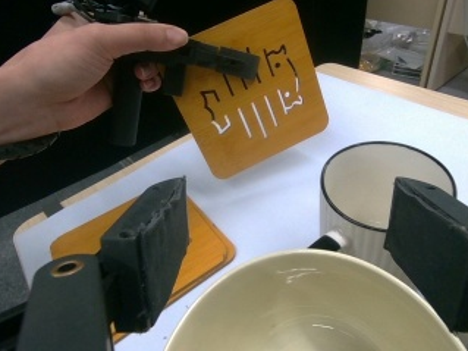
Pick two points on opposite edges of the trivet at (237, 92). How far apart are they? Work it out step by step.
True size ≈ 14.1 cm
Edge pixels: (183, 119), (311, 57)
Size in pixels = sqrt((311 - 183)^2 + (119 - 57)^2) = 142 px
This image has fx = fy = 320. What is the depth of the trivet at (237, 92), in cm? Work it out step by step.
Distance = focal length * true size / size in pixels = 320 * 14.1 / 142 = 31.8 cm
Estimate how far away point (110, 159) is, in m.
1.283
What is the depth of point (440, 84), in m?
1.740
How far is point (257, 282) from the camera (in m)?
0.149
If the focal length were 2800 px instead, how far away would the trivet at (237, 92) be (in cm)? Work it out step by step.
Distance = focal length * true size / size in pixels = 2800 * 14.1 / 142 = 278.0 cm
